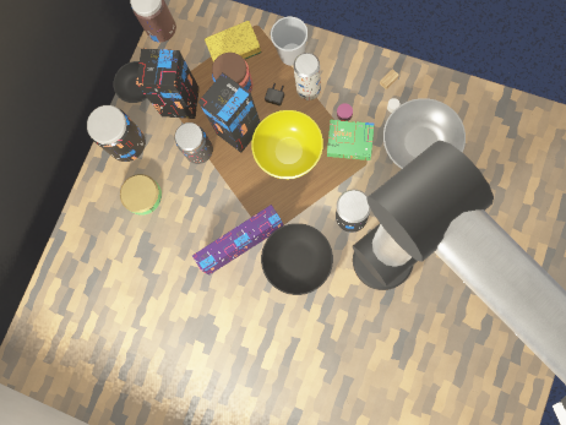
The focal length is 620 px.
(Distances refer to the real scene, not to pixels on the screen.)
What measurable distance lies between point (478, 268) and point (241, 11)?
0.966 m

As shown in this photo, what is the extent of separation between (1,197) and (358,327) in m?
0.843

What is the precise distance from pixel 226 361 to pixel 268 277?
19.4cm

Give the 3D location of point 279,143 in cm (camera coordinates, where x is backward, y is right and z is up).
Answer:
(-134.1, -0.6, 14.8)

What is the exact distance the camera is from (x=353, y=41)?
1378 mm

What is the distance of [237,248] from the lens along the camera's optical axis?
48.05 inches

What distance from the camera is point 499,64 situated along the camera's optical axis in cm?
229.6

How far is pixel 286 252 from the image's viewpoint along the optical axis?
4.251 feet

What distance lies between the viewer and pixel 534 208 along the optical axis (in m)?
1.279

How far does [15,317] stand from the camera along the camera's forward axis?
4.319ft

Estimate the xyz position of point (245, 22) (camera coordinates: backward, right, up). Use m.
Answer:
(-1.370, -0.083, 0.421)

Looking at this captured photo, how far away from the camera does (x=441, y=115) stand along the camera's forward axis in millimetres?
1307

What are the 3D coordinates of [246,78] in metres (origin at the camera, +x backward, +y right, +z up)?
(-1.297, -0.076, 0.280)

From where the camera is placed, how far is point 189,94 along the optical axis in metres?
1.300

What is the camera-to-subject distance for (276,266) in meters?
1.288
